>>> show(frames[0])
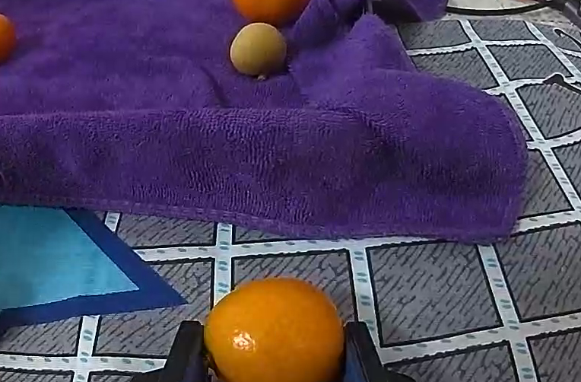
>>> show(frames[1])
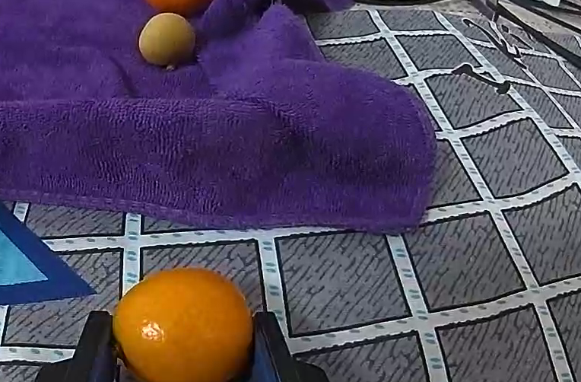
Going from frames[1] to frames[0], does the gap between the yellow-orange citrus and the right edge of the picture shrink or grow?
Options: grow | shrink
shrink
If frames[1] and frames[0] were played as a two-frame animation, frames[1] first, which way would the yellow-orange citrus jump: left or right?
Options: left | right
right
